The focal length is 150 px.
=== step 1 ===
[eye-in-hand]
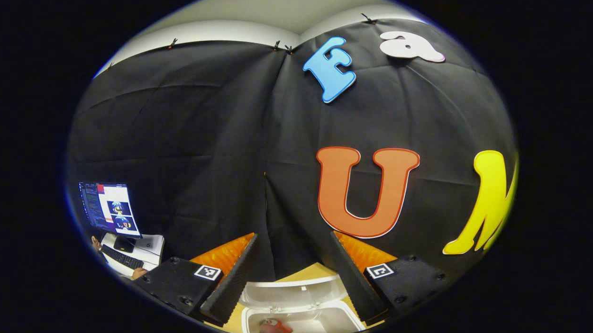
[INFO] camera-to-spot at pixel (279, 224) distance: 25.0 inches.
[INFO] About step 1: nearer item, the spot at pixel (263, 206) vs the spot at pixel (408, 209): The spot at pixel (408, 209).
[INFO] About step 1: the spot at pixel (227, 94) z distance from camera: 21.7 inches.
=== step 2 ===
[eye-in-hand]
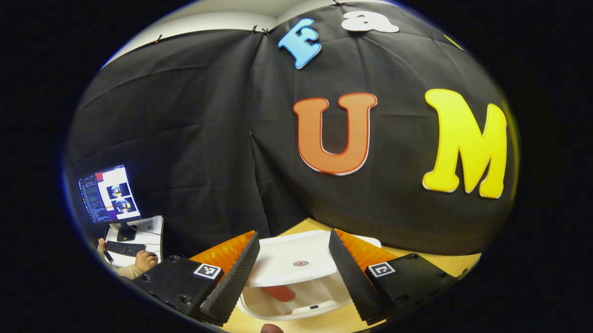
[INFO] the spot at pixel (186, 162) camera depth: 23.2 inches.
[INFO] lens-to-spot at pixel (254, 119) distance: 26.4 inches.
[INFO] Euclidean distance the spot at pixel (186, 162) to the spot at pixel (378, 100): 31.9 inches.
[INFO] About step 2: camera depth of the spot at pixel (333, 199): 20.5 inches.
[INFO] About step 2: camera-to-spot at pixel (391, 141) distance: 13.9 inches.
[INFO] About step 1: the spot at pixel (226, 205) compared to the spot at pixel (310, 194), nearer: The spot at pixel (310, 194).
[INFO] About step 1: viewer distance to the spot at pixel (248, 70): 22.3 inches.
